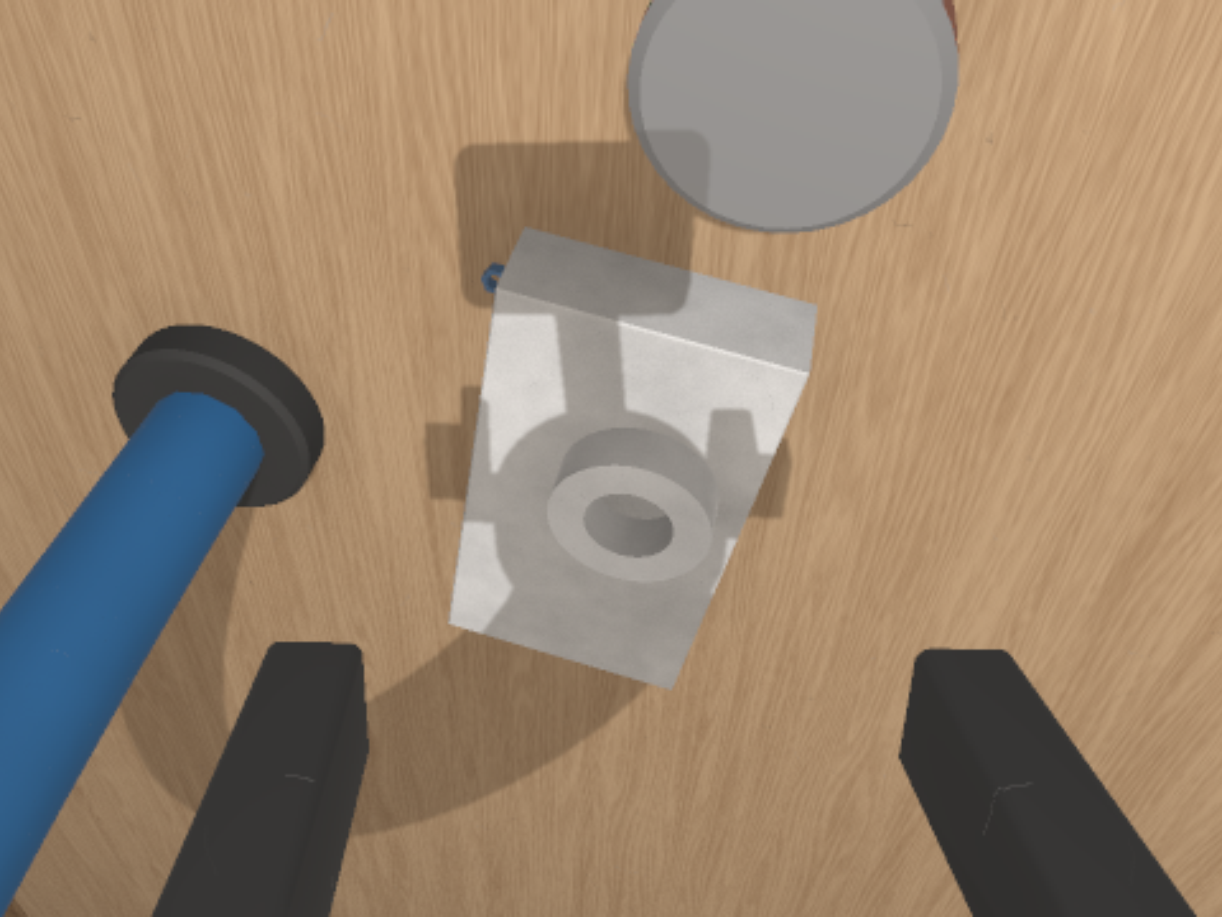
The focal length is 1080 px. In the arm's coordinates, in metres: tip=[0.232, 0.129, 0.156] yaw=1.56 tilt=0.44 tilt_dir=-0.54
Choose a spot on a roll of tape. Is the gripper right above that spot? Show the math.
Roll of tape: at (645, 475)
Where the gripper would land: (786, 1)
Gap right in the picture ≈ -0.020 m
Gap up in the picture ≈ -0.149 m
Picture right, in the arm's axes = (cos(yaw), sin(yaw)) = (cos(1.56), sin(1.56)) = (0.011, 1.000)
Picture up, in the arm's axes = (-sin(yaw), cos(yaw)) = (-1.000, 0.011)
Move = gap right * picture right + gap up * picture up = -0.020 * (0.011, 1.000) + (-0.149) * (-1.000, 0.011) = (0.149, -0.022) m
Target = tip + move = (0.232, 0.129) + (0.149, -0.022) = (0.381, 0.107) m
Length of the move = sqrt(0.149^2 + (-0.022)^2) = 0.151 m
Lined up (within 0.02 m)? 0.151 >= 0.02, so no
